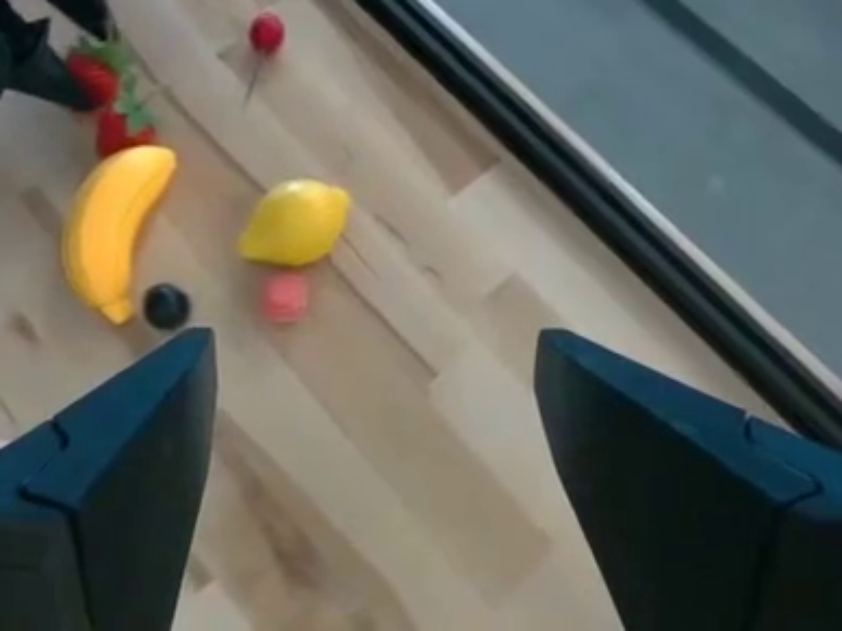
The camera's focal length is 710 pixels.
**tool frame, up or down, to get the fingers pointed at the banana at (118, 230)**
down

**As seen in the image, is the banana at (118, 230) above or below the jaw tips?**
above

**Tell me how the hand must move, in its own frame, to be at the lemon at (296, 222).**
left: 28 mm, down: 62 mm, forward: 240 mm

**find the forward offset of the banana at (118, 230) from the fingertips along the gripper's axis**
approximately 238 mm

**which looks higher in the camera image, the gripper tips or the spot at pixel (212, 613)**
the gripper tips

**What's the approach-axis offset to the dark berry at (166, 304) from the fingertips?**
approximately 220 mm

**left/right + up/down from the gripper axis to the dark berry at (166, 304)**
left: 92 mm, down: 98 mm

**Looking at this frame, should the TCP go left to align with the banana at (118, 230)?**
yes

